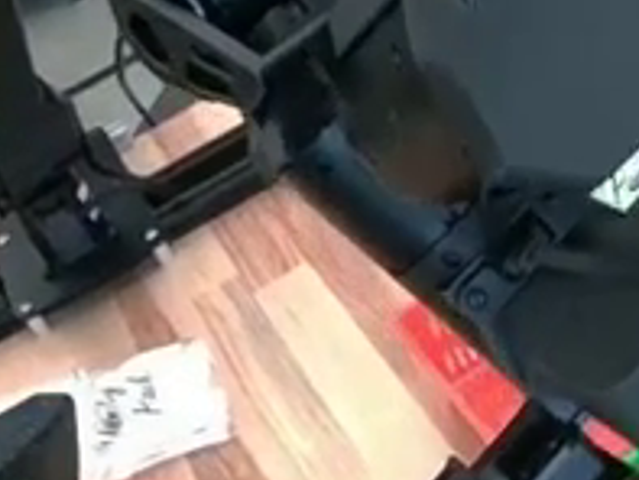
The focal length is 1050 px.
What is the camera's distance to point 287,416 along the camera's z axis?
0.624 metres

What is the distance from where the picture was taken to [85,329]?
760 mm

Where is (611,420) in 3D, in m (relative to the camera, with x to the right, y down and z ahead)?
(0.074, 0.046, 0.267)

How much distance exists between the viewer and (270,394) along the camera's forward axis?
0.644m

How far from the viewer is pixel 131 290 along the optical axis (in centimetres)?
77.6

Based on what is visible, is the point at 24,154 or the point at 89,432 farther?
the point at 24,154

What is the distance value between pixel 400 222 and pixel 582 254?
0.052 m

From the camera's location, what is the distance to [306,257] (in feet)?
2.412

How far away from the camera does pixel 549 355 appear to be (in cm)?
28.3

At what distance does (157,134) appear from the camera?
94.0cm

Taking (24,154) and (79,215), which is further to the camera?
(79,215)

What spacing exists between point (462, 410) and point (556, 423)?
0.247 m

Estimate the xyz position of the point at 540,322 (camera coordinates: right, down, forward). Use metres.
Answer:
(0.061, 0.023, 0.291)

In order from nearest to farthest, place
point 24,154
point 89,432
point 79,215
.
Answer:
point 89,432, point 24,154, point 79,215

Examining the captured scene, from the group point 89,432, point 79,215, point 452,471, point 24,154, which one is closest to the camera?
point 452,471

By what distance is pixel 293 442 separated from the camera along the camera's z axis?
1.992 feet

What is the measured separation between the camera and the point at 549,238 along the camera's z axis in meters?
0.298

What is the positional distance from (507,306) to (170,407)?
1.287 ft

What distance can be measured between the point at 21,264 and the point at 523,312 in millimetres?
575

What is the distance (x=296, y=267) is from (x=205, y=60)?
0.437m

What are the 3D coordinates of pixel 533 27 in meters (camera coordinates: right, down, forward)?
(0.048, -0.047, 0.236)
